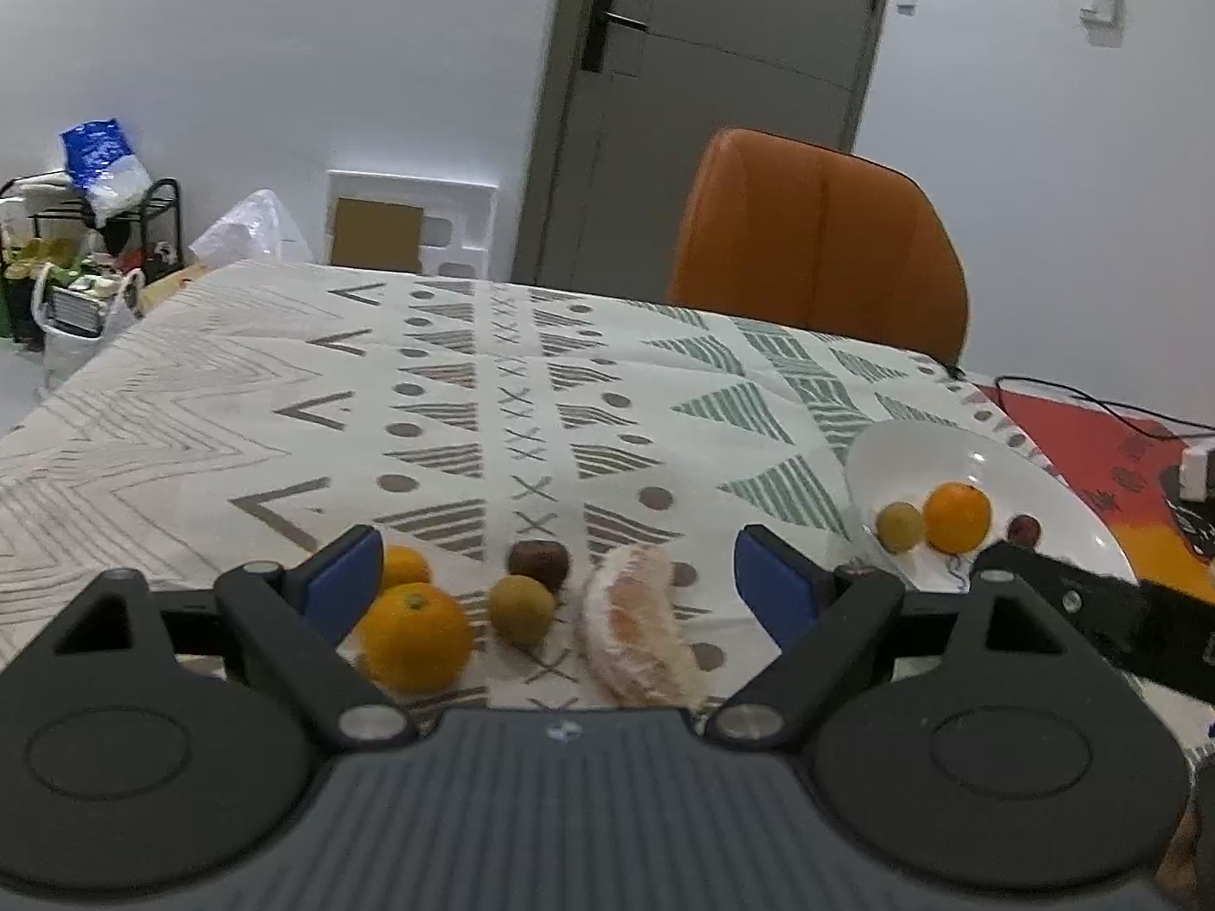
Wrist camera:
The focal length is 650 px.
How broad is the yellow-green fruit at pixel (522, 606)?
26 mm

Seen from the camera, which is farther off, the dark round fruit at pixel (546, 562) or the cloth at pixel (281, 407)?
the cloth

